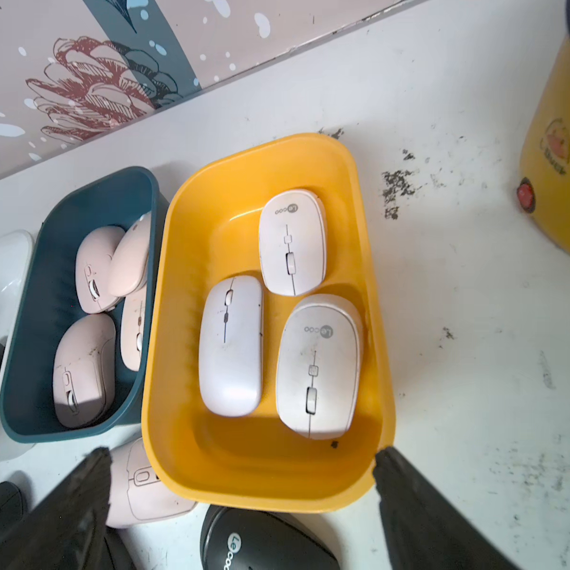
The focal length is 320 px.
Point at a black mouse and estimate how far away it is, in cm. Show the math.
Position in the image: (247, 539)
Opposite edges: (201, 537), (315, 537)
Span in pixels = 315 - 201 = 114 px
Physical span ~ 7.5 cm
Depth = focal length * physical span / span in pixels = 320 * 7.5 / 114 = 21.1 cm
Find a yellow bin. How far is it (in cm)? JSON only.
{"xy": [232, 461], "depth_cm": 24.5}
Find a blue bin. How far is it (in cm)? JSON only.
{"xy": [111, 203], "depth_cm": 37.5}
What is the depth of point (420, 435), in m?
0.210
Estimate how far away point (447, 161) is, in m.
0.270
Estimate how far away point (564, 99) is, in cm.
16.1
